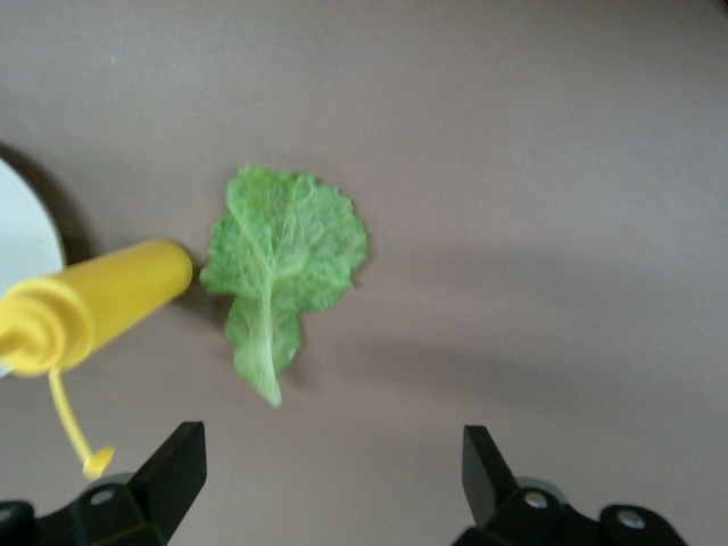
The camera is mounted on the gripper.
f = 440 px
Farther from the gripper's fingertips: the plate at column 31, row 250 or the green lettuce leaf at column 287, row 249?
The plate.

Direction check: does moving the yellow squeeze bottle at column 61, row 315 to the green lettuce leaf at column 287, row 249 mean going left or right in the image?
Right.

Destination is the yellow squeeze bottle at column 61, row 315. Moving the green lettuce leaf at column 287, row 249 there: closer to the camera or farther from the camera?
Closer.

